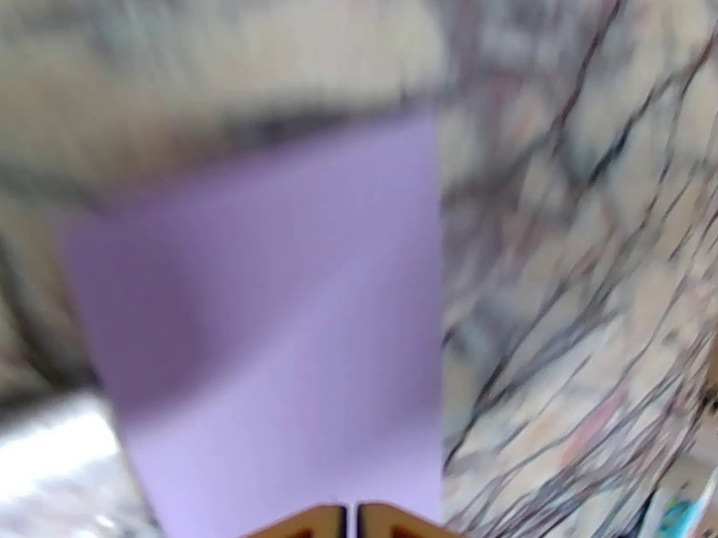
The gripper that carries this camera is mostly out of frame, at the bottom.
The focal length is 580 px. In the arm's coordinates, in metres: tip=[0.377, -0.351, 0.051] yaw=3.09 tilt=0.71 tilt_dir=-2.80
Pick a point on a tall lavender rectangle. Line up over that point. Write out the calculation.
Tall lavender rectangle: pixel (284, 315)
Spot straight below the gripper: (206, 412)
Error right in the image ≈ 0.021 m
Error up in the image ≈ 0.018 m
Image right, in the arm's axes = (cos(yaw), sin(yaw)) = (cos(3.09), sin(3.09)) = (-0.999, 0.052)
Image up, in the arm's axes = (-sin(yaw), cos(yaw)) = (-0.052, -0.999)
Move = error right × image right + error up × image up = 0.021 × (-0.999, 0.052) + 0.018 × (-0.052, -0.999) = (-0.022, -0.017) m
New position = tip + move = (0.377, -0.351) + (-0.022, -0.017) = (0.355, -0.368) m
Length of the move = √((-0.022)² + (-0.017)²) = 0.028 m
Lined up before moving (within 0.02 m)? 0.028 ≥ 0.02, so no
